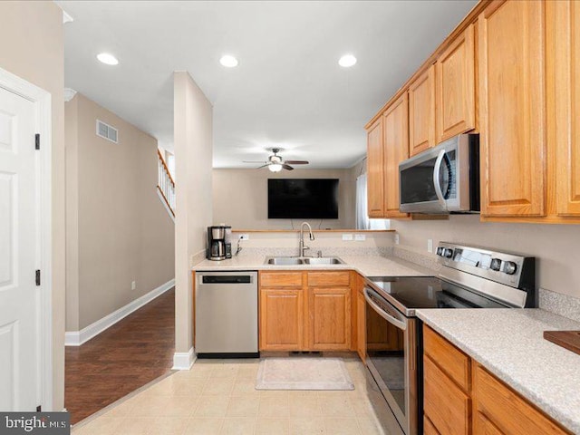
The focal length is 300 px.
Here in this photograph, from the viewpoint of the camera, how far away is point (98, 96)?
333 cm

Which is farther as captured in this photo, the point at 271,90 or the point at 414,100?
the point at 271,90

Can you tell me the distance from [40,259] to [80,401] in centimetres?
119

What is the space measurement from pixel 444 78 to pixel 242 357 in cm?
277

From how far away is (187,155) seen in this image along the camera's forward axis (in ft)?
8.98

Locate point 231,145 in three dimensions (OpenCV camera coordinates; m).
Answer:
(-1.10, -1.36, 5.64)

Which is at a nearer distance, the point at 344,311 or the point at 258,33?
the point at 258,33

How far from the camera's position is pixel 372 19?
203 cm

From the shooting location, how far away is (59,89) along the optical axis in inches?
77.5

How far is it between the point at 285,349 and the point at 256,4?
2.76 metres

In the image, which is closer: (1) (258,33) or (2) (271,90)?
(1) (258,33)

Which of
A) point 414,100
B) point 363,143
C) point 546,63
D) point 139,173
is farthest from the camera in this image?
point 363,143

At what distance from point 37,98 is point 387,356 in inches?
102

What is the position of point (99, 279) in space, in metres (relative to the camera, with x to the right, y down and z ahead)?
(-2.28, 0.74, 3.57)

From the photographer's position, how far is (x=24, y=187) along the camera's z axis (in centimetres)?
171

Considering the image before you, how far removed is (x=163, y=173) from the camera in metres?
5.75

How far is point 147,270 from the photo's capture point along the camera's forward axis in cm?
475

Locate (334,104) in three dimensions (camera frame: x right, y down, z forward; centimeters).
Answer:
(54, -137, 362)

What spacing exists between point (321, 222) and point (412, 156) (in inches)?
229

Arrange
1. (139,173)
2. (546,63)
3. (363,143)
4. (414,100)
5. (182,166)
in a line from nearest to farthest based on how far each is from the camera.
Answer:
(546,63), (414,100), (182,166), (139,173), (363,143)

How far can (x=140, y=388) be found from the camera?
2.40 metres

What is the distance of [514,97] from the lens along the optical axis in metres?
1.22

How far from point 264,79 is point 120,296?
3315mm
